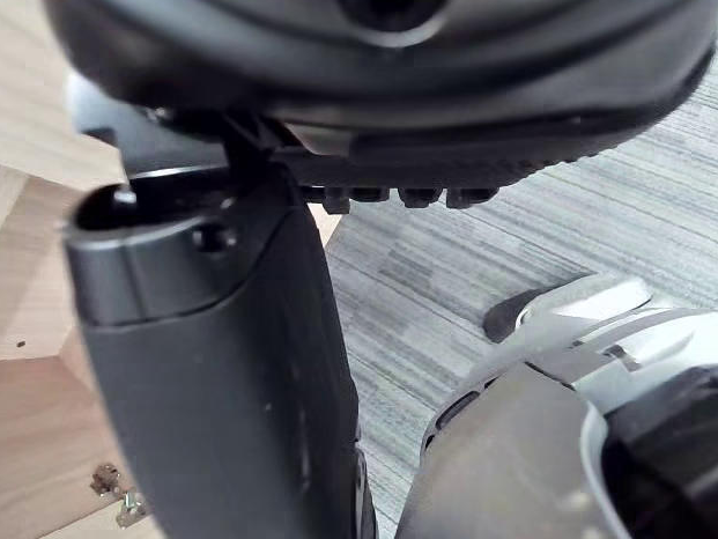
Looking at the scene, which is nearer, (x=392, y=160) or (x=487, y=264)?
(x=392, y=160)

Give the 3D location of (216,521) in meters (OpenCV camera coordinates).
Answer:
(-0.023, 0.041, 0.056)

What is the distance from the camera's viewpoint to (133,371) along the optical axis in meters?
0.05

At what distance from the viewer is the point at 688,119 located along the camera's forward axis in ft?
1.78

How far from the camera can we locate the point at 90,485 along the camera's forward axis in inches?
17.88

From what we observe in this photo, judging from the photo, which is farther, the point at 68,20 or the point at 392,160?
the point at 392,160

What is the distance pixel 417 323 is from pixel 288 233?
0.56 meters

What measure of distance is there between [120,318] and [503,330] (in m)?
0.55

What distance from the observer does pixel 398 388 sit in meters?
0.59

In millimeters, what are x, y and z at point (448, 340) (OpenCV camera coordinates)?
(151, 121, 582)

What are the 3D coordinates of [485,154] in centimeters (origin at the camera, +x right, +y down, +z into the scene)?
(2.2, -2.0, 6.0)

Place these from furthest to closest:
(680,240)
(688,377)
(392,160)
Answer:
1. (680,240)
2. (688,377)
3. (392,160)

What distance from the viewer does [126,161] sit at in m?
0.05

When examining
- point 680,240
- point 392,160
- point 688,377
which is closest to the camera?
point 392,160

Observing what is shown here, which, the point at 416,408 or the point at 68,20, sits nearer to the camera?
the point at 68,20

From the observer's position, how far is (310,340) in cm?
6.5

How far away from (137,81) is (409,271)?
582 mm

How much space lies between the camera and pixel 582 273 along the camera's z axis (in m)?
0.55

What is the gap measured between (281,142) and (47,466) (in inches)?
23.74

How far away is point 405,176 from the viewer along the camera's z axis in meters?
0.08

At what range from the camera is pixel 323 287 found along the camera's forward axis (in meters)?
0.07

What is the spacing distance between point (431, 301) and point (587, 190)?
31.1 centimetres
